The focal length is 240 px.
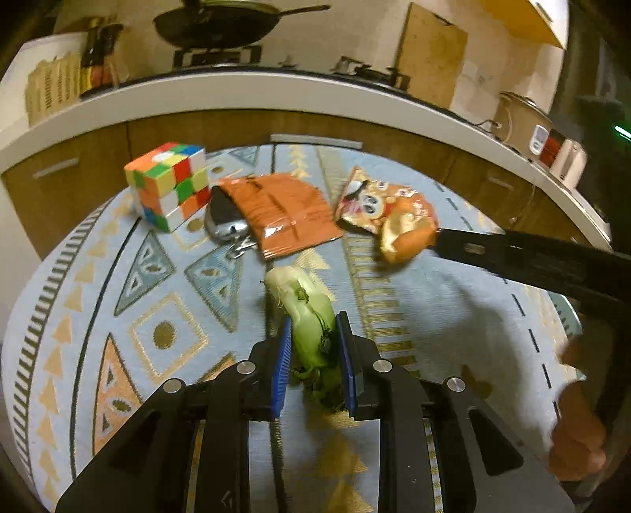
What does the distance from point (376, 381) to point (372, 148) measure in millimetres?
380

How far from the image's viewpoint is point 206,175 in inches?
7.49

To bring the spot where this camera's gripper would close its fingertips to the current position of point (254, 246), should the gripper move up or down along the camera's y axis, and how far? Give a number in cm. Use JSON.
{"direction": "up", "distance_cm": 4.6}

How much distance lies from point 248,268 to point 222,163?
6.86 inches

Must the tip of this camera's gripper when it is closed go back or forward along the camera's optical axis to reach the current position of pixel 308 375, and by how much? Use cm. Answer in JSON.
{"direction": "back", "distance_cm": 2.3}

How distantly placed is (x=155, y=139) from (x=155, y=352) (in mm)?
311

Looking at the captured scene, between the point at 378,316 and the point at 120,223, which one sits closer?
the point at 378,316

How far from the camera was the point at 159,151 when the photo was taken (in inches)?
6.50

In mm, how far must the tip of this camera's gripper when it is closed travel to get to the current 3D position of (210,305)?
67

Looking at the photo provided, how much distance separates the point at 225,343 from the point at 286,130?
11.96 inches

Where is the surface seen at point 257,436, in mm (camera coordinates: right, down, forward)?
(-28, 87, 95)

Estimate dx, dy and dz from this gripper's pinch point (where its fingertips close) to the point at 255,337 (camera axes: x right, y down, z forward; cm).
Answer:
(-3.4, 0.9, 0.2)

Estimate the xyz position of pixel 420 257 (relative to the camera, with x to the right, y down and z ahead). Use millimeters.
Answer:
(93, -3, 200)

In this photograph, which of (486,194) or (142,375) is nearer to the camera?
(142,375)

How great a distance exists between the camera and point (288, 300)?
120mm

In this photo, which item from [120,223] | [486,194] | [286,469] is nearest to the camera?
[286,469]

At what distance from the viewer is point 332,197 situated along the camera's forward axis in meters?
0.24

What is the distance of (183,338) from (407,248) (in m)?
0.16

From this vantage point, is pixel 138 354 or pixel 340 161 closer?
pixel 138 354

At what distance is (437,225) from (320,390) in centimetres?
19.8

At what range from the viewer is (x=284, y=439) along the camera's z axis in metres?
0.10

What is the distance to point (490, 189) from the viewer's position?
0.49 m

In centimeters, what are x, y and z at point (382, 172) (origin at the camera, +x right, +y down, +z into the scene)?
(9.0, -12.0, 30.2)

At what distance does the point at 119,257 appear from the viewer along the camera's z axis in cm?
15.1

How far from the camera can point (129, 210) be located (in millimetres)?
188

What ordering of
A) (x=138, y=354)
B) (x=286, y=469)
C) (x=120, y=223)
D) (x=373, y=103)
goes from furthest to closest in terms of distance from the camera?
(x=373, y=103) → (x=120, y=223) → (x=138, y=354) → (x=286, y=469)

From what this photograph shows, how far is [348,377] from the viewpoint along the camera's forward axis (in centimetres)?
7.3
